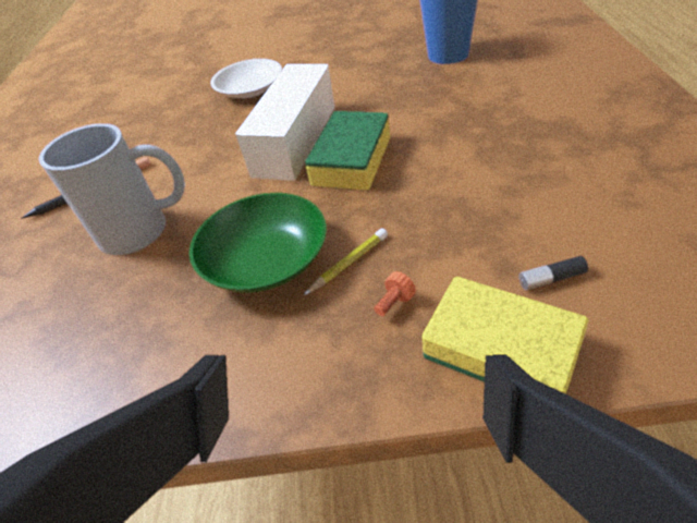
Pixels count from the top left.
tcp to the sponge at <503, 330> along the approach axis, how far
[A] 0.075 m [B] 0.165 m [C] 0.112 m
B
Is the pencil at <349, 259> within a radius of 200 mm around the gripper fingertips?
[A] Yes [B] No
B
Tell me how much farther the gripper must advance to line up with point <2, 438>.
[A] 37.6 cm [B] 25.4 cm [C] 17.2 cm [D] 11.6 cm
C
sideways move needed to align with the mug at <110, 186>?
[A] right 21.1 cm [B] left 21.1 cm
B
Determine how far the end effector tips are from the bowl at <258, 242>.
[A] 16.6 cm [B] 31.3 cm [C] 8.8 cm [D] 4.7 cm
B
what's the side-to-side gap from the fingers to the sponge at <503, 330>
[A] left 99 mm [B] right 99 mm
B
